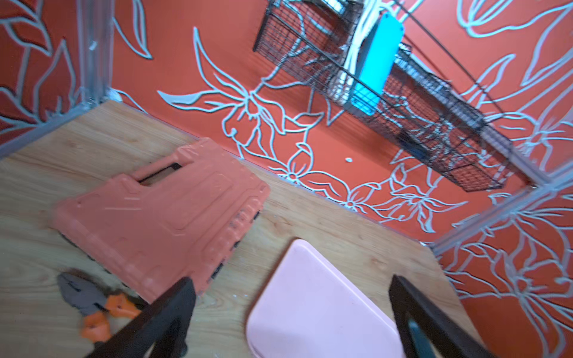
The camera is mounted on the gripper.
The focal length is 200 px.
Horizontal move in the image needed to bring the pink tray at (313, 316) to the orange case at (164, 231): left.
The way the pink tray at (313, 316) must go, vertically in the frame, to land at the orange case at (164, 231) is up.
